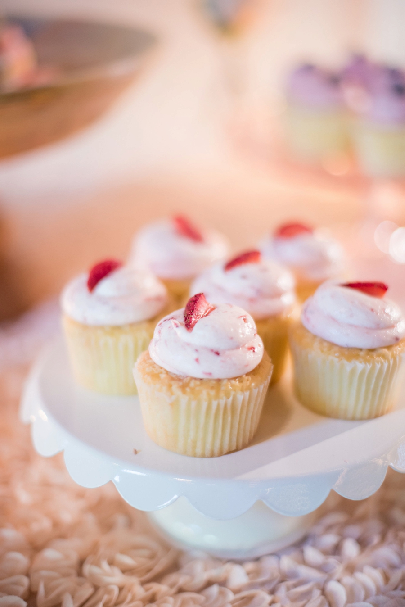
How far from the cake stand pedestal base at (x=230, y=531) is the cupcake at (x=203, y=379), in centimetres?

8.3 cm

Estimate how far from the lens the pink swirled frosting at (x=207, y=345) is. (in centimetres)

39.9 cm

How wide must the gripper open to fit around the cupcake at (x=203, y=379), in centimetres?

7.2 cm

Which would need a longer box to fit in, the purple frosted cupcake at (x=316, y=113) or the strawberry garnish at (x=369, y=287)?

The purple frosted cupcake

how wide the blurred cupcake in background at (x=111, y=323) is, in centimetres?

6.8 cm

